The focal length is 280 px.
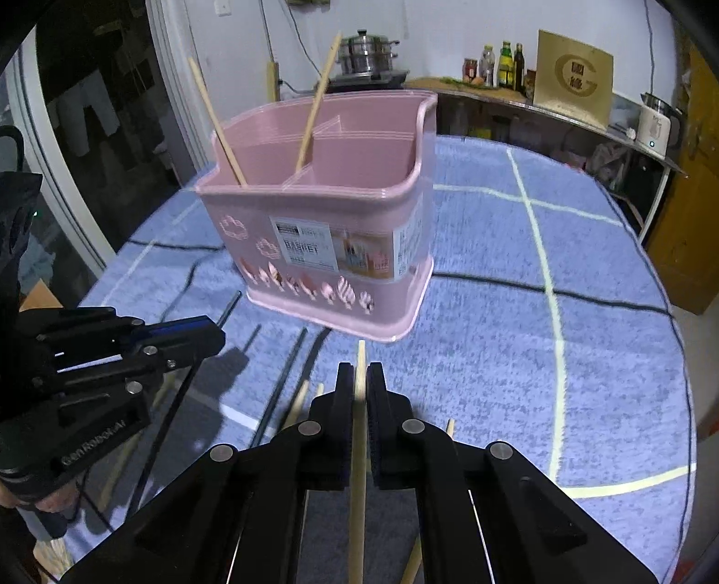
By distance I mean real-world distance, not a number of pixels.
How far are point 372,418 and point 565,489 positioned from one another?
0.458 ft

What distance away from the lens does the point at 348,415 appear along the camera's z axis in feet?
0.275

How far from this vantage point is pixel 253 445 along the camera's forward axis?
14.9cm

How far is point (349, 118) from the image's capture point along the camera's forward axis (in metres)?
0.176

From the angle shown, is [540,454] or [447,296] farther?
[447,296]

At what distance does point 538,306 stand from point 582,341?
0.153 ft

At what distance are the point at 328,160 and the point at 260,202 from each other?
0.161ft

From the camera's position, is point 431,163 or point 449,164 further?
point 449,164

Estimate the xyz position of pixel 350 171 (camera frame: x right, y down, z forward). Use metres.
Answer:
(-0.005, -0.072, 0.157)

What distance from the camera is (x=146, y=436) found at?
0.153m

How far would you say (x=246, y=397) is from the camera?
17.2cm

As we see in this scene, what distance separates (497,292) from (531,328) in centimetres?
4.0

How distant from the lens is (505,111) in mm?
971

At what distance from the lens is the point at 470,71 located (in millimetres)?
955

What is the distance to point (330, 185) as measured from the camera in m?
0.169

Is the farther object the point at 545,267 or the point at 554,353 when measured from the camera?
the point at 545,267

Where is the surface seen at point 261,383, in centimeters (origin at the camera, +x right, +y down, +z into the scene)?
(-6.6, 6.2, 17.8)

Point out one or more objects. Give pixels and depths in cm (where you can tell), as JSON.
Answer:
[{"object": "pink utensil basket", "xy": [331, 231], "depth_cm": 13.9}, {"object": "kettle", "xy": [653, 126]}, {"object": "blue checked cloth", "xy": [520, 314], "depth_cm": 18.7}, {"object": "wooden chopstick", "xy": [359, 452]}]
